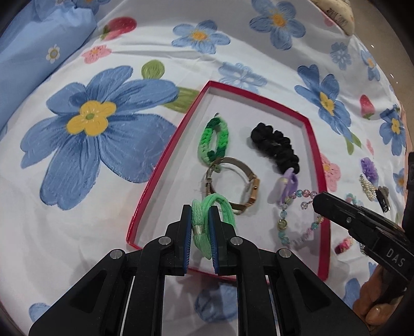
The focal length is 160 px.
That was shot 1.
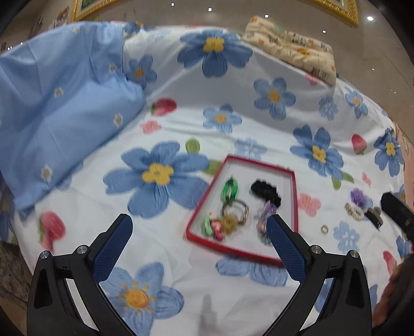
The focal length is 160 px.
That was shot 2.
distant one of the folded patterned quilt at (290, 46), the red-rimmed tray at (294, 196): The folded patterned quilt
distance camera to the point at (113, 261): 7.3 centimeters
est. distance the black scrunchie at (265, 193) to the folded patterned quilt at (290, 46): 62.3 centimeters
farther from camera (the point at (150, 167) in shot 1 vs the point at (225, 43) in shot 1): The point at (225, 43) in shot 1
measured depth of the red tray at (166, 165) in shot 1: 17.0 centimeters
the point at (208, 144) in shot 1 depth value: 19.8 centimeters
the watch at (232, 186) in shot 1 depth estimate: 18.1 centimeters
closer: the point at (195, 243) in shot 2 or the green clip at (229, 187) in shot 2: The point at (195, 243) in shot 2
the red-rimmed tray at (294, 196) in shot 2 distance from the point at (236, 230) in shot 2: 17.2 centimeters
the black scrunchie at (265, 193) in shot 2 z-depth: 35.8 centimeters
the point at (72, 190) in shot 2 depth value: 31.5 centimeters
